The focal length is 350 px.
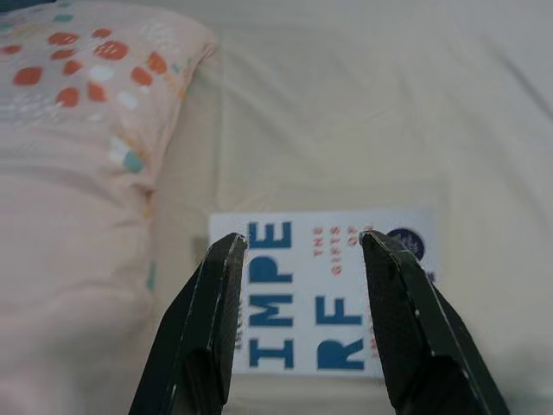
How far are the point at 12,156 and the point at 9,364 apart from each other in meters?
0.177

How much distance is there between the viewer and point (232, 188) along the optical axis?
0.425 metres

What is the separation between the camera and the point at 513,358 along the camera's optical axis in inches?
12.02

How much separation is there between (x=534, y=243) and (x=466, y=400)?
376mm

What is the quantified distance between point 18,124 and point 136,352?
0.788ft

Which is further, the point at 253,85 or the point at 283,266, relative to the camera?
the point at 253,85

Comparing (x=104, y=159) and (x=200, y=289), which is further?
(x=104, y=159)

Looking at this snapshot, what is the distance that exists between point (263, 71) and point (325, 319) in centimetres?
40.1

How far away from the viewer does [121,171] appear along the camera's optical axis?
339 mm

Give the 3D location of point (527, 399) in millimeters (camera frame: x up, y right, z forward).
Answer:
(-166, 214, 300)

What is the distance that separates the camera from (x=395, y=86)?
0.506 meters

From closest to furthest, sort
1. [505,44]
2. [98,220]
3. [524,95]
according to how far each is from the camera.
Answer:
[98,220], [524,95], [505,44]

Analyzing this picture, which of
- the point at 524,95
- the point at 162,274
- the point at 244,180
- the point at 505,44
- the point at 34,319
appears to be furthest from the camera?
the point at 505,44

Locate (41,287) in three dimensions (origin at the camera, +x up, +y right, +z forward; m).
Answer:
(-0.061, -0.182, 0.263)

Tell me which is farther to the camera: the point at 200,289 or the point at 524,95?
the point at 524,95

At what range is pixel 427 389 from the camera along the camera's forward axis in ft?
0.233

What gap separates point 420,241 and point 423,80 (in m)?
0.310

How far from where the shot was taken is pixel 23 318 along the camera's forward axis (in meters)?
0.249

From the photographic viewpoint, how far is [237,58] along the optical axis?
576 mm

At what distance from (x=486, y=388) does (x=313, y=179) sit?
36.6 cm

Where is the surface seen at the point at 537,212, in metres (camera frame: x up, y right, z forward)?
(-0.005, 0.281, 0.378)

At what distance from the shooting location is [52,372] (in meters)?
0.247

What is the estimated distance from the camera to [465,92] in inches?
19.43
